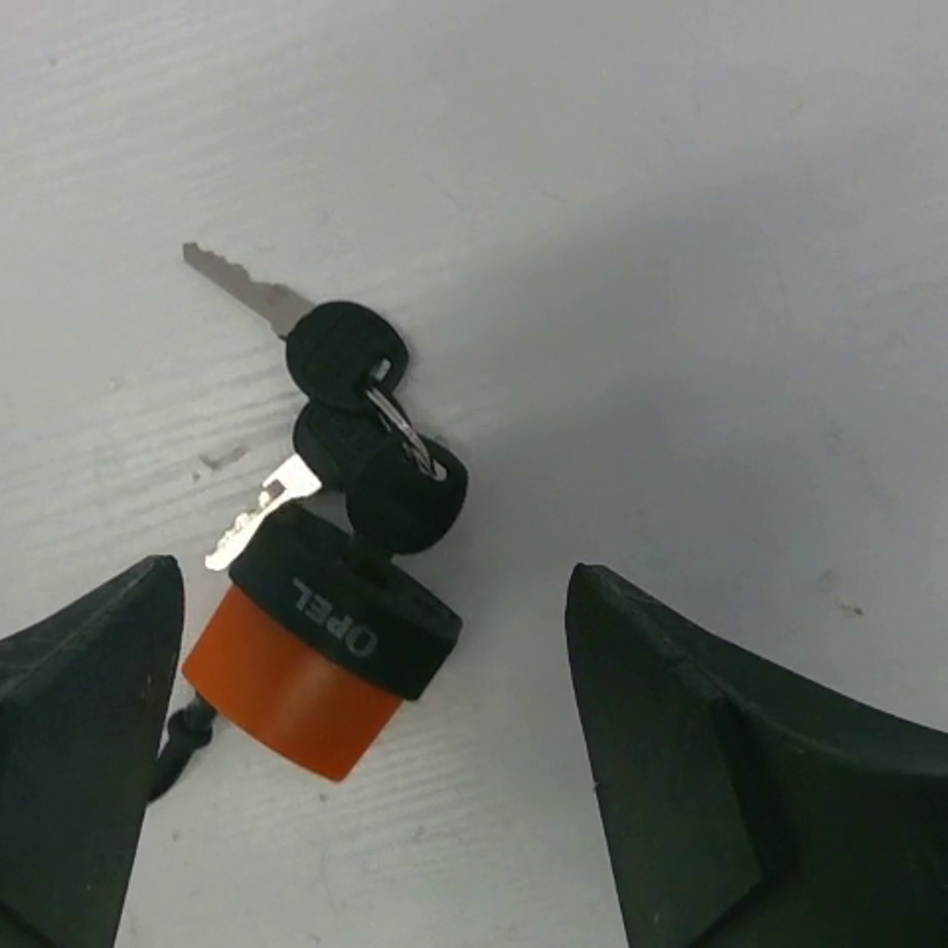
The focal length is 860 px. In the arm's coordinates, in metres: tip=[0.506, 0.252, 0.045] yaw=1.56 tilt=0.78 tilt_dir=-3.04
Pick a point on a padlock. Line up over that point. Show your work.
Padlock: at (328, 640)
Spot straight below the gripper: (383, 555)
Gap right in the picture ≈ -0.010 m
Gap up in the picture ≈ -0.015 m
Picture right, in the arm's axes = (cos(yaw), sin(yaw)) = (cos(1.56), sin(1.56)) = (0.011, 1.000)
Picture up, in the arm's axes = (-sin(yaw), cos(yaw)) = (-1.000, 0.011)
Move = gap right × picture right + gap up × picture up = -0.010 × (0.011, 1.000) + (-0.015) × (-1.000, 0.011) = (0.015, -0.010) m
New position = tip + move = (0.506, 0.252) + (0.015, -0.010) = (0.521, 0.242) m
Distance to move = √(0.015² + (-0.010)²) = 0.018 m
Lined up before the move (within 0.02 m)? 0.018 < 0.02, so yes
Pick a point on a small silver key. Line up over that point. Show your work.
Small silver key: at (293, 482)
Spot straight below the gripper: (383, 555)
Gap right in the picture ≈ -0.020 m
Gap up in the picture ≈ 0.013 m
Picture right, in the arm's axes = (cos(yaw), sin(yaw)) = (cos(1.56), sin(1.56)) = (0.011, 1.000)
Picture up, in the arm's axes = (-sin(yaw), cos(yaw)) = (-1.000, 0.011)
Move = gap right × picture right + gap up × picture up = -0.020 × (0.011, 1.000) + 0.013 × (-1.000, 0.011) = (-0.013, -0.020) m
New position = tip + move = (0.506, 0.252) + (-0.013, -0.020) = (0.493, 0.232) m
Distance to move = √((-0.013)² + (-0.020)²) = 0.024 m
Lined up before the move (within 0.02 m)? 0.024 ≥ 0.02, so no
